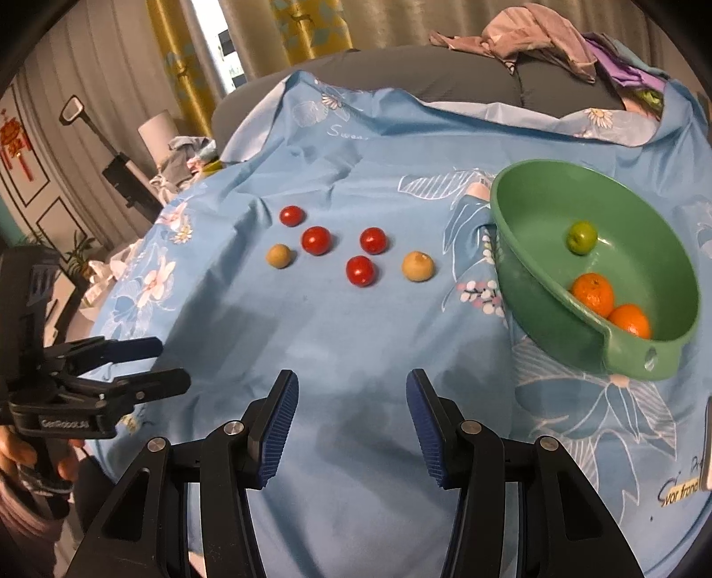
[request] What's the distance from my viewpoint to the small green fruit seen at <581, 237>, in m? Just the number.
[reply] 0.19
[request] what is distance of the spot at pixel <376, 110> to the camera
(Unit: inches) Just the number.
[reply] 17
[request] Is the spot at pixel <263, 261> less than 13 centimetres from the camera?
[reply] No
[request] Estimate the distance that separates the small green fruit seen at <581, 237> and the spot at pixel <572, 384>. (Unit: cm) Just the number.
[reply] 14
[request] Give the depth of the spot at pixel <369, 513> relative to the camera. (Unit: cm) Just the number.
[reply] 13
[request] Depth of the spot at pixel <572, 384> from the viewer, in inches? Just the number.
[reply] 6
